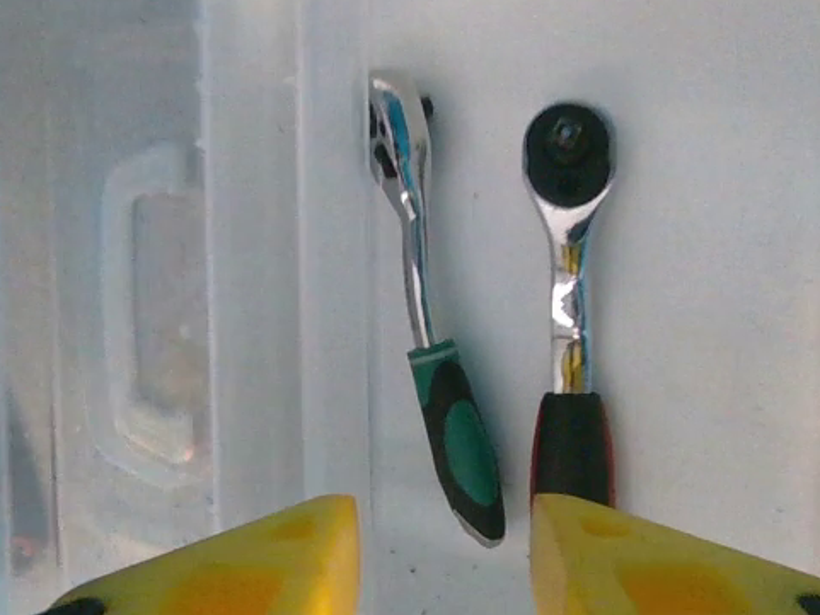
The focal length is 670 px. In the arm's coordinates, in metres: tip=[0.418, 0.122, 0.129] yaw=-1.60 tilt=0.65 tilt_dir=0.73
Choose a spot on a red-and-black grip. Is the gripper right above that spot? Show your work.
Red-and-black grip: at (573, 448)
Where the gripper would land: (627, 395)
Offset right in the picture ~ -0.012 m
Offset up in the picture ~ -0.013 m
Picture right, in the arm's axes = (cos(yaw), sin(yaw)) = (cos(-1.60), sin(-1.60)) = (-0.029, -1.000)
Picture up, in the arm's axes = (-sin(yaw), cos(yaw)) = (1.000, -0.029)
Move = offset right * picture right + offset up * picture up = -0.012 * (-0.029, -1.000) + (-0.013) * (1.000, -0.029) = (-0.013, 0.012) m
New position = tip + move = (0.418, 0.122) + (-0.013, 0.012) = (0.405, 0.134) m
Length of the move = sqrt((-0.013)**2 + 0.012**2) = 0.018 m
Lined up (within 0.02 m)? 0.018 < 0.02, so yes
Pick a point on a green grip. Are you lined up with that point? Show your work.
Green grip: at (428, 326)
Where the gripper would land: (627, 395)
Offset right in the picture ~ -0.062 m
Offset up in the picture ~ 0.019 m
Picture right, in the arm's axes = (cos(yaw), sin(yaw)) = (cos(-1.60), sin(-1.60)) = (-0.029, -1.000)
Picture up, in the arm's axes = (-sin(yaw), cos(yaw)) = (1.000, -0.029)
Move = offset right * picture right + offset up * picture up = -0.062 * (-0.029, -1.000) + 0.019 * (1.000, -0.029) = (0.021, 0.061) m
New position = tip + move = (0.418, 0.122) + (0.021, 0.061) = (0.439, 0.183) m
Length of the move = sqrt(0.021**2 + 0.061**2) = 0.065 m
Lined up (within 0.02 m)? 0.065 >= 0.02, so no
